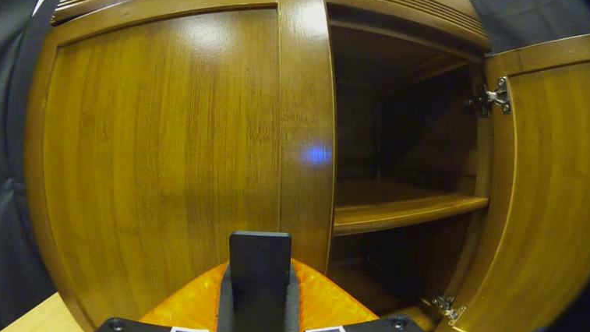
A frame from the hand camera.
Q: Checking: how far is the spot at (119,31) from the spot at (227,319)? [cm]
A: Approximately 23.4 cm.
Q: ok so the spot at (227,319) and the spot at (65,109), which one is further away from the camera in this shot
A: The spot at (65,109), by depth.
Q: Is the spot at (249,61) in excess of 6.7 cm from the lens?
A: yes
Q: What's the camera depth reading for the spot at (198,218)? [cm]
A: Looks like 15.7 cm.
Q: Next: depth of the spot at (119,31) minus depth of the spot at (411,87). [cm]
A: Roughly -31.2 cm.
